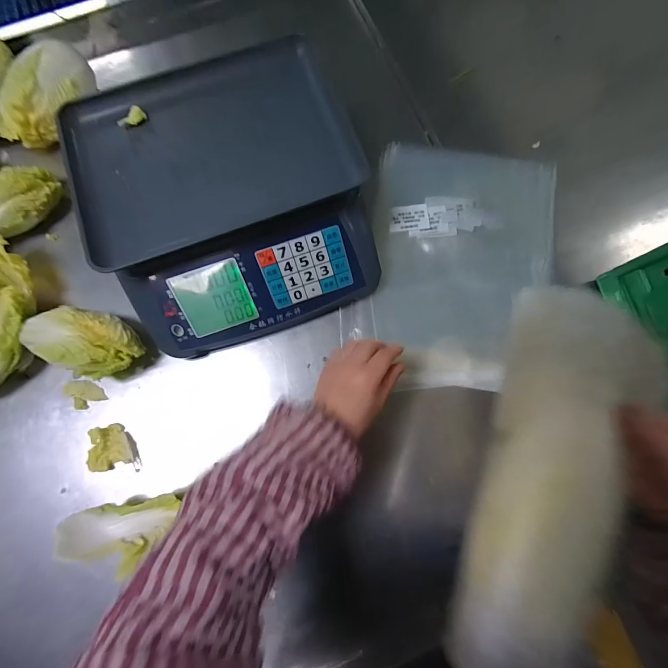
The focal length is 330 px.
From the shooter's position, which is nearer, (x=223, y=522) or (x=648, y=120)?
(x=223, y=522)

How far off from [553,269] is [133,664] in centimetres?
60.3

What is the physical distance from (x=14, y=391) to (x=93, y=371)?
0.514ft

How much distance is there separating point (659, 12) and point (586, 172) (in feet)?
0.94

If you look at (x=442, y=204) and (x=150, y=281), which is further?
(x=442, y=204)

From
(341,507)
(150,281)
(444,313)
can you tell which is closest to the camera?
(150,281)

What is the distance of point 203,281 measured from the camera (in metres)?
0.42

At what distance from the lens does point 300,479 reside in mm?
283

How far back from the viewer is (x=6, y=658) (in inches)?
17.24

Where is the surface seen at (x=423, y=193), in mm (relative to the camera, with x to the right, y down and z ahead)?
(139, -219, 517)

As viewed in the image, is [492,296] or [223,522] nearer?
[223,522]

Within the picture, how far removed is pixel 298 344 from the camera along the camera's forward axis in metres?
0.49

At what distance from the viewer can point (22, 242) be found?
52.4 centimetres

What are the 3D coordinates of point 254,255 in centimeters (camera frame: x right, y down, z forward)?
(-10.0, -9.9, 41.8)

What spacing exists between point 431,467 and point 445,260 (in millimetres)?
300

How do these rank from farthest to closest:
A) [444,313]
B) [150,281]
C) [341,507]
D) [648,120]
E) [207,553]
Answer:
[648,120] > [444,313] > [341,507] > [150,281] > [207,553]

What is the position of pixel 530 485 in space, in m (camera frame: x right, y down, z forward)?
(0.155, 0.120, 0.262)

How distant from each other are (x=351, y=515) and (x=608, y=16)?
43.63 inches

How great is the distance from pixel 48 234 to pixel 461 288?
0.66 meters

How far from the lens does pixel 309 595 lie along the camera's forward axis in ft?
1.46

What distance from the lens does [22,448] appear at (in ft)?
1.56

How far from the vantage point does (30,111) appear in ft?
1.67

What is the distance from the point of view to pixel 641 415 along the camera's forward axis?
10.16 inches
